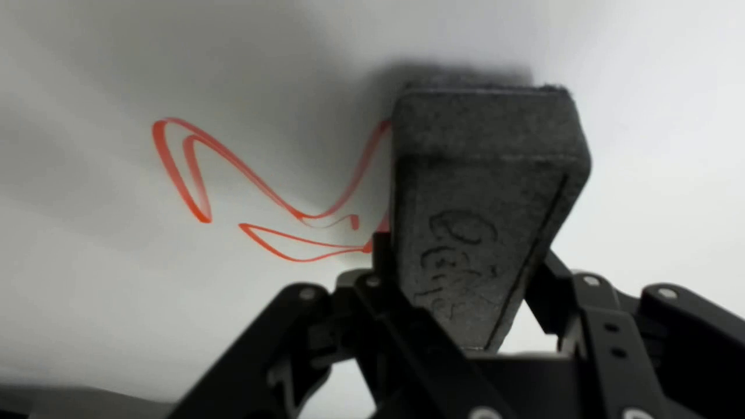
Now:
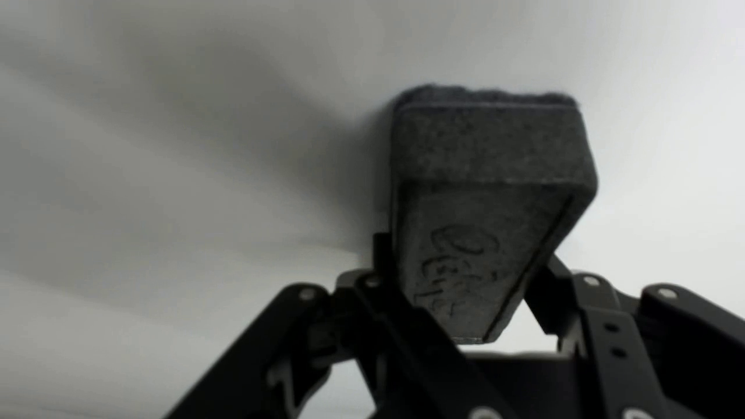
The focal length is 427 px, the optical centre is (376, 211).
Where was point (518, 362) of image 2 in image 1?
on the gripper
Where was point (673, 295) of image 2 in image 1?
on the gripper
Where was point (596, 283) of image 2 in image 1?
on the gripper
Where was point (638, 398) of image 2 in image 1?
on the gripper
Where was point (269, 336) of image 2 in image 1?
on the gripper
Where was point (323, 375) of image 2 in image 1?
on the gripper
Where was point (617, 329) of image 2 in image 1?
on the gripper
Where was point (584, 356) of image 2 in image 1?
on the gripper
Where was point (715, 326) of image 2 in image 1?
on the gripper
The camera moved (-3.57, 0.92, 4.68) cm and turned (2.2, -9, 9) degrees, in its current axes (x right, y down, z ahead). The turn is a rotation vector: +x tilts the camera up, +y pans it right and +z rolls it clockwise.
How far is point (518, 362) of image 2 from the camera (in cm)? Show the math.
Same point in image 1: it moves with the camera, so can't triangulate
Estimated depth ≈ 9.4 cm
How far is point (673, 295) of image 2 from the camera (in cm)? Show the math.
Same point in image 1: it moves with the camera, so can't triangulate
Estimated depth ≈ 11.4 cm
